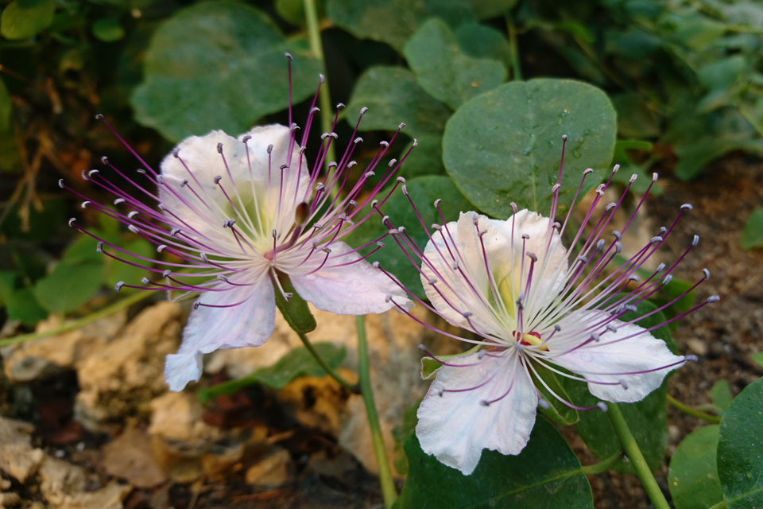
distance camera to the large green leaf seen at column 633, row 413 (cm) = 22.3
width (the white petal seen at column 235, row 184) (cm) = 4.1
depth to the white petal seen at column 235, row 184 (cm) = 23.7
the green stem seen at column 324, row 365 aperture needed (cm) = 0.2
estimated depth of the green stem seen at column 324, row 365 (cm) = 25.0
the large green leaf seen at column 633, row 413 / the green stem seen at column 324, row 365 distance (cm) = 8.9
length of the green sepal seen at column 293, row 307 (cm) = 1.7
